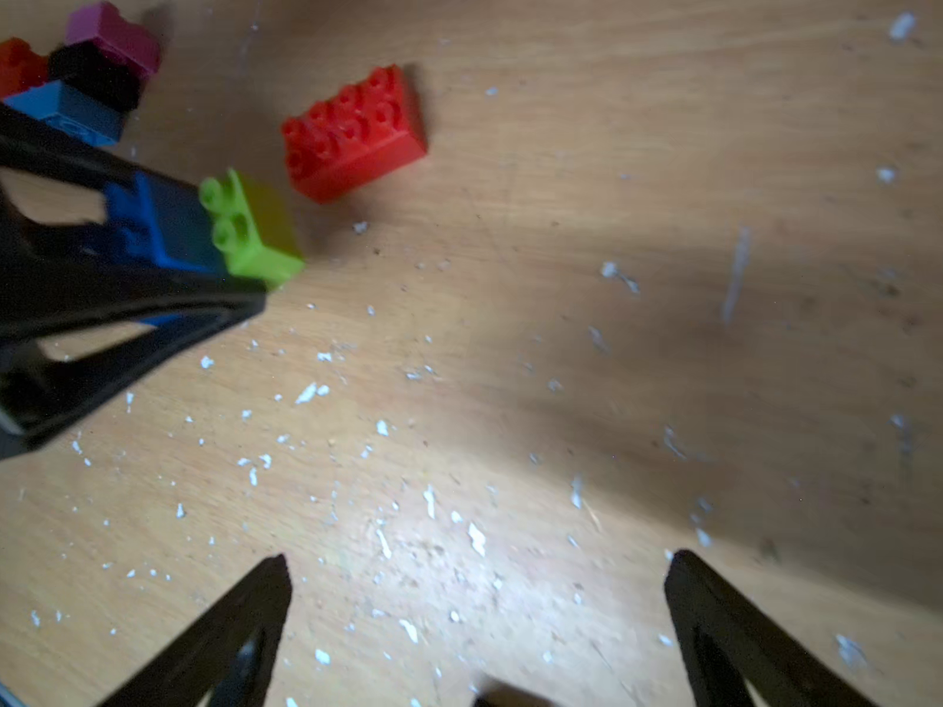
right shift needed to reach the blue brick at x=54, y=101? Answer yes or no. no
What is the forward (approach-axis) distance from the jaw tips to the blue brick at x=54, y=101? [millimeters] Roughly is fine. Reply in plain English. The remaining forward travel before the fingers are even with the blue brick at x=54, y=101 is 203 mm.
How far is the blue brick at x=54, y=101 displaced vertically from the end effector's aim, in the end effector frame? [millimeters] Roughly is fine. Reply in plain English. According to the wrist camera, the blue brick at x=54, y=101 sits relative to the claw's center line at 106 mm up.
